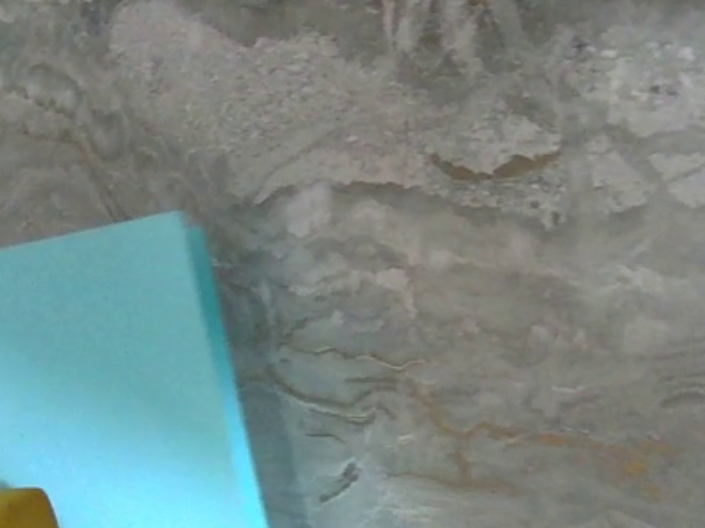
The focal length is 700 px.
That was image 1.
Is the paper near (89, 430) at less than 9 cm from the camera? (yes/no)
No.

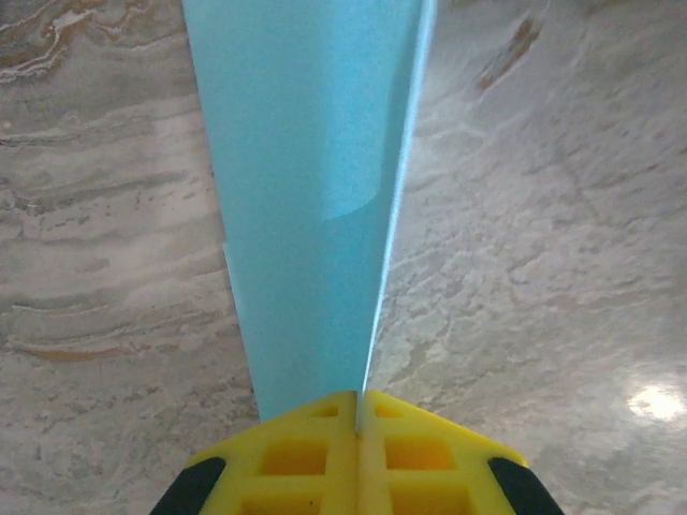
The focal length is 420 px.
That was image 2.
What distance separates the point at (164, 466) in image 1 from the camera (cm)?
21.2 cm.

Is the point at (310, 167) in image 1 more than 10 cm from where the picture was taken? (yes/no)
Yes.

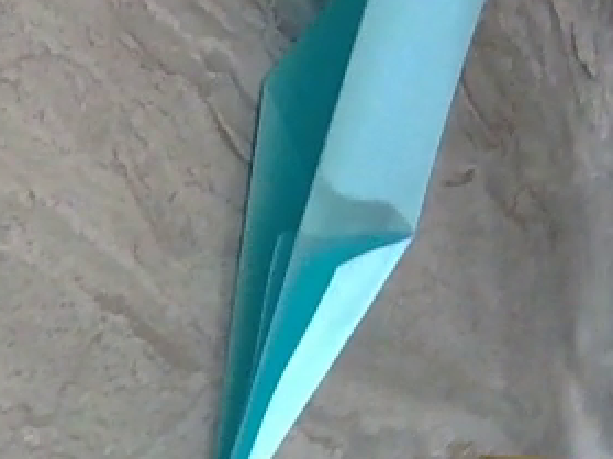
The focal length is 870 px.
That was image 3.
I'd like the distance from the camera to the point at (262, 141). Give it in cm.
24.9 cm.

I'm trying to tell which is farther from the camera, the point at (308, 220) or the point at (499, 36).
The point at (499, 36).

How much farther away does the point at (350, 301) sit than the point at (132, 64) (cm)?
6.6 cm.

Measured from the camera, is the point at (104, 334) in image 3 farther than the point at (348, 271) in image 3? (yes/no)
No.

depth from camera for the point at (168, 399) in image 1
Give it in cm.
21.3 cm.

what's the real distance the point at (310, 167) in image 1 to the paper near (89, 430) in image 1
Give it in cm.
10.7 cm.

